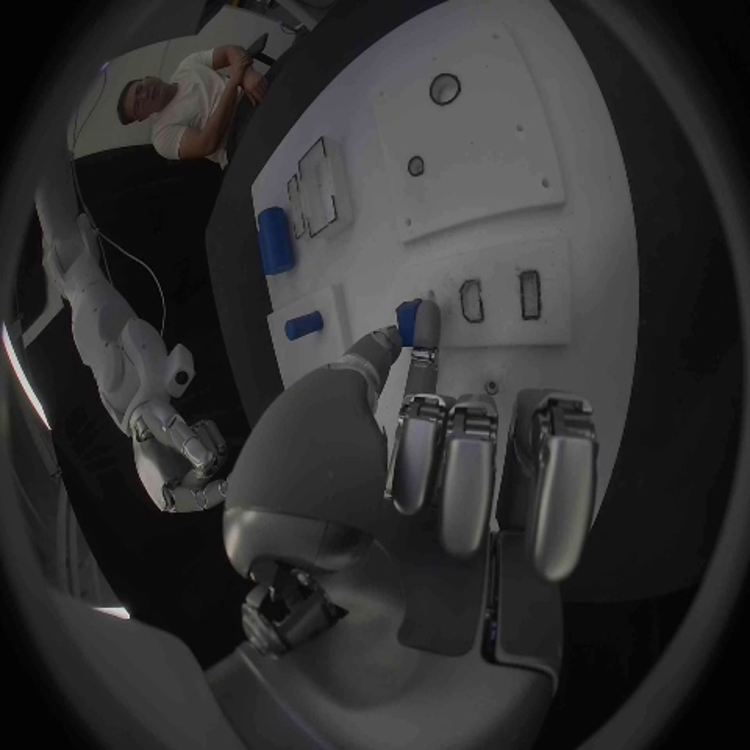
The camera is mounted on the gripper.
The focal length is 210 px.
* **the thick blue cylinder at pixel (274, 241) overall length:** 6.1 centimetres
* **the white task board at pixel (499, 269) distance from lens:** 11.0 centimetres
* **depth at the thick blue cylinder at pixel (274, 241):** 19.5 centimetres
